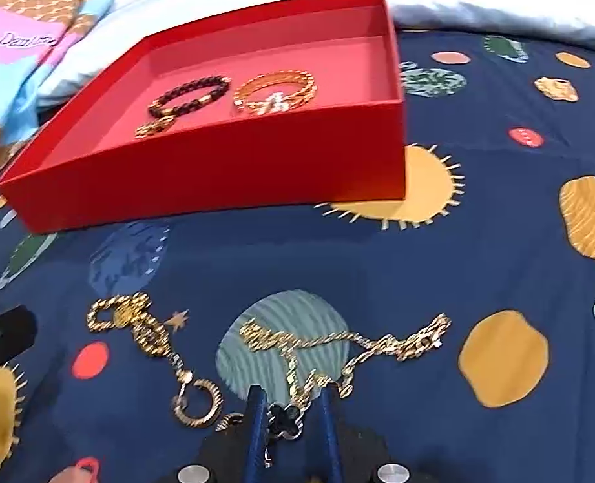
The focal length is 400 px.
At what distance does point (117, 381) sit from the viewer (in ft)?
0.475

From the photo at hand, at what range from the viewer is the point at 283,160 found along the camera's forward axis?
0.549 ft

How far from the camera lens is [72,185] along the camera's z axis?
192 millimetres

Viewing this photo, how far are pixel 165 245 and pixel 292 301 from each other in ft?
0.247

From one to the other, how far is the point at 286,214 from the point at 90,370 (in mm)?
113

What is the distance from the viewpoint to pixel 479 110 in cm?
22.0

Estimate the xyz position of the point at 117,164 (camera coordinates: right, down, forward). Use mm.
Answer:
(-86, -40, 178)

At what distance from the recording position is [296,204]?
18.7 centimetres

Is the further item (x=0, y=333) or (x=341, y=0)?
(x=341, y=0)

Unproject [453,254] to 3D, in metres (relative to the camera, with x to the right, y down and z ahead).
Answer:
(0.062, 0.004, 0.151)

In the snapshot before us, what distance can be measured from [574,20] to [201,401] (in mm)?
432

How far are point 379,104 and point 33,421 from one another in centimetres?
19.8

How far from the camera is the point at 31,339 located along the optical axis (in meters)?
0.135

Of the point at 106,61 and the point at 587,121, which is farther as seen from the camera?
the point at 106,61

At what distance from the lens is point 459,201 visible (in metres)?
0.170

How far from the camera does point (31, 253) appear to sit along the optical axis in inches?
8.80

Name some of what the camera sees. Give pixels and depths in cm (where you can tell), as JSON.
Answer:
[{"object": "thicker chain", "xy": [140, 328]}, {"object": "thin necklace", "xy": [347, 345]}, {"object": "red box", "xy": [230, 163], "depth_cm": 17.2}, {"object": "black clover charm", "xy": [285, 422], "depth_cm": 12.0}, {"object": "bedspread", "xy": [521, 254], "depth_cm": 14.4}]
